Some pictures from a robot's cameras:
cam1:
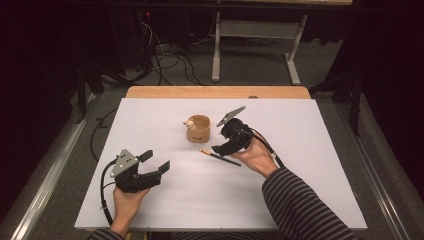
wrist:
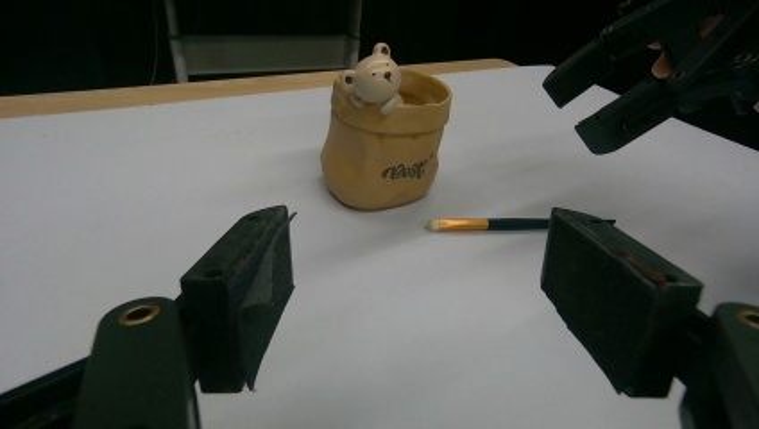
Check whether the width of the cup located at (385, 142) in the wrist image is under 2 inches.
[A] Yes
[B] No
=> B
